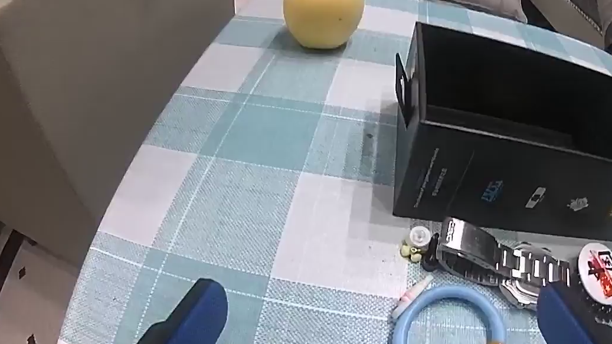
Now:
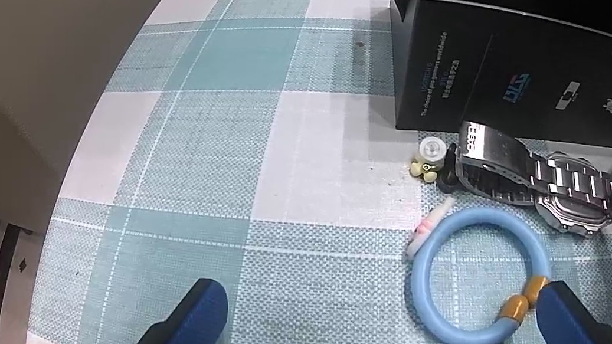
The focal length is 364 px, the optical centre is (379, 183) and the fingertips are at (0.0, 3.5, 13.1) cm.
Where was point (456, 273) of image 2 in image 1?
[429, 334]
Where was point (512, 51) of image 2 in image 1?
[490, 163]
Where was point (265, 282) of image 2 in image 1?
[279, 327]
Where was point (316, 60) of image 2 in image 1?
[331, 147]
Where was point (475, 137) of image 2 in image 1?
[454, 230]
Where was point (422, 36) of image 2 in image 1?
[420, 149]
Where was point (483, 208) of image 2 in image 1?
[456, 285]
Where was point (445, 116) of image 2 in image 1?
[433, 209]
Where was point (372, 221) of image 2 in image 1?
[366, 288]
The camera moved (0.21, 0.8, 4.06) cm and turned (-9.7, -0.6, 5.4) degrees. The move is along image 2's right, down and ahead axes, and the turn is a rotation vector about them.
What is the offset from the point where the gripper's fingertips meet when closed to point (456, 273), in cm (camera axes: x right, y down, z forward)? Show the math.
Match in image 1: (429, 334)
Lens distortion: too large to triangulate
Depth by eye ≈ 13.7 cm
Right of the camera ≈ 3.0 cm
Down from the camera ≈ 3.5 cm
Offset = (right, down, depth) − fingertips = (3.0, 3.5, 13.7) − (0.0, 3.5, 13.1) = (3.0, 0.0, 0.6) cm
Between the fingers? maybe
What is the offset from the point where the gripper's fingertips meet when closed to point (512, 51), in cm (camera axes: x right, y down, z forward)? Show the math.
Match in image 1: (490, 163)
Lens distortion: too large to triangulate
Depth by eye ≈ 13.1 cm
Right of the camera ≈ 5.3 cm
Down from the camera ≈ -5.3 cm
Offset = (right, down, depth) − fingertips = (5.3, -5.3, 13.1) − (0.0, 3.5, 13.1) = (5.3, -8.8, 0.0) cm
Between the fingers? no
